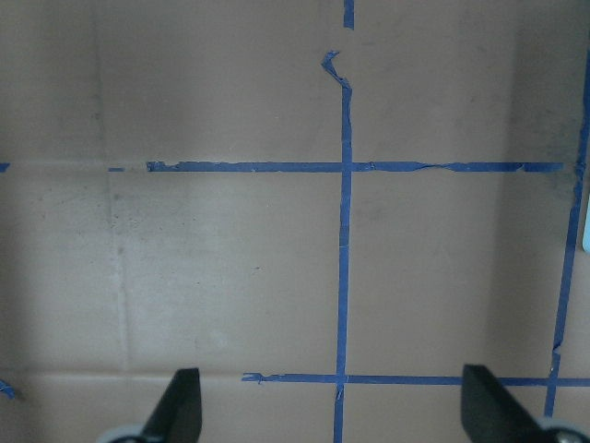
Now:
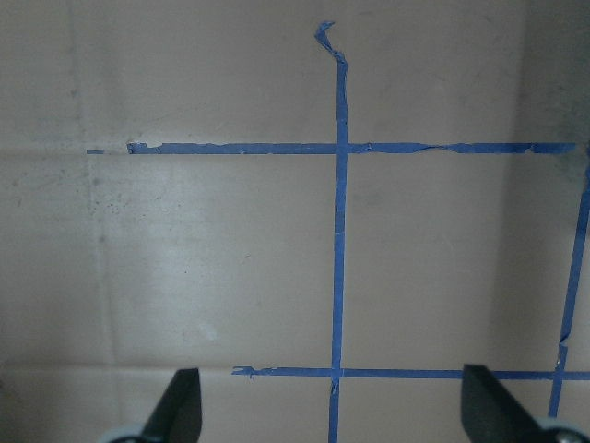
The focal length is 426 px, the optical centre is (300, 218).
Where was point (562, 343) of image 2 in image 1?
[555, 351]
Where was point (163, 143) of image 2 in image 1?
[180, 162]
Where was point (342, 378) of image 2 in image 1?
[346, 384]
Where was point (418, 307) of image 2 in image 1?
[419, 316]
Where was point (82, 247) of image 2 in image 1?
[101, 259]
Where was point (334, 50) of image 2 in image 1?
[339, 77]
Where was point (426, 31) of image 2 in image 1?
[424, 60]
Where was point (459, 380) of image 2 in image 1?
[459, 386]
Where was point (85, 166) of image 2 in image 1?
[106, 183]
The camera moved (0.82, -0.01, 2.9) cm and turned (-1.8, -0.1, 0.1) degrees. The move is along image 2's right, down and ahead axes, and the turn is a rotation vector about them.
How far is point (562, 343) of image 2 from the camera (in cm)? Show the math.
Same point in image 1: (555, 351)
Lens distortion: small
With the camera's turn undone = (555, 351) rotated by (1.8, 0.1, -0.1) degrees = (554, 336)
Shift in x = 554 − 562 = -8 px, too small to triangulate
Depth ≈ 45.0 cm
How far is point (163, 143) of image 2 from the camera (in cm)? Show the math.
Same point in image 1: (180, 162)
Lens distortion: small
With the camera's turn undone = (180, 162) rotated by (1.8, 0.1, -0.1) degrees = (180, 149)
Shift in x = 180 − 163 = 17 px
Pixels from centre = 180 − 300 = -120 px
Depth = (focal length × move right − pixels from centre × move ahead) / shift = (426 × 0.82 − (-120) × 2.9) / 17 = (349.32 − (-348)) / 17 = 697.32 / 17 = 41.0 cm
